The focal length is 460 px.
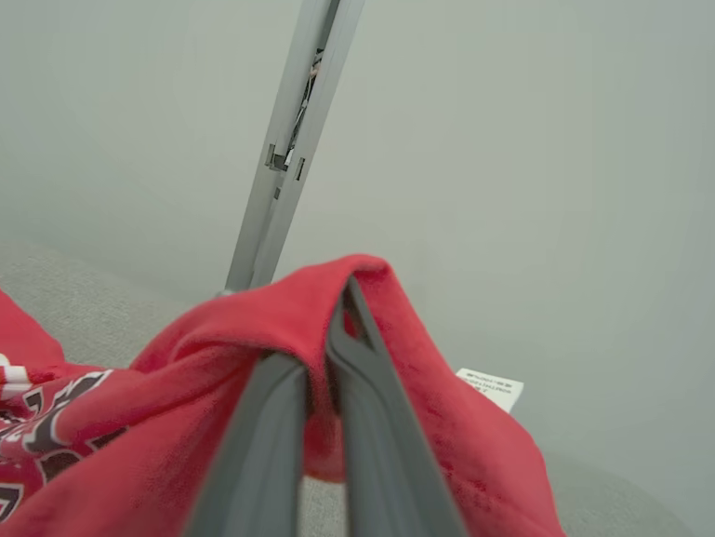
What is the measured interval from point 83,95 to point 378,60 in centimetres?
47.9

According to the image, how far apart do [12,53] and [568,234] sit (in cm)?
92.3

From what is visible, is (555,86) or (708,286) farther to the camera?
(708,286)

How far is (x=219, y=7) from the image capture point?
2.077 ft

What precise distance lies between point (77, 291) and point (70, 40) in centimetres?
50.9

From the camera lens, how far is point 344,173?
2.255 feet

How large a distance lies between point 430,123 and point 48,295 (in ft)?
1.706

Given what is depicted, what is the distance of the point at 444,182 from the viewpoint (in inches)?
26.78

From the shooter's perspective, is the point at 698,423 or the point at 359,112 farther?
the point at 698,423

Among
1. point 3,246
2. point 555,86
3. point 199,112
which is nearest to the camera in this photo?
point 3,246

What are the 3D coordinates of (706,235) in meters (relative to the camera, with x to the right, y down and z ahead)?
(0.487, -0.046, 0.684)

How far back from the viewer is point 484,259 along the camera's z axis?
71.1 centimetres

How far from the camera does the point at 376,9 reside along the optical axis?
0.615 meters

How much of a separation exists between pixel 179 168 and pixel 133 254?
0.182 m

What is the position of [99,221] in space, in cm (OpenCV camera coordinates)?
(-45.2, -8.1, 75.6)

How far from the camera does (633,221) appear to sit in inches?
26.88

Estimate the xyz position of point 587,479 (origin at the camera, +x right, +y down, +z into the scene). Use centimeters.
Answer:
(21.1, 19.5, 45.3)

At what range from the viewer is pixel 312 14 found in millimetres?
626

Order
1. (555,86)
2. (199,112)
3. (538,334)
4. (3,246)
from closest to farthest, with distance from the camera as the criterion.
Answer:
(3,246)
(555,86)
(199,112)
(538,334)

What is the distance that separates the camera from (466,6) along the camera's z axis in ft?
1.991

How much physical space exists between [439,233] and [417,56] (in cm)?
25.3

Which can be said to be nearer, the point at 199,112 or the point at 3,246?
the point at 3,246

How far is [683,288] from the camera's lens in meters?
0.709
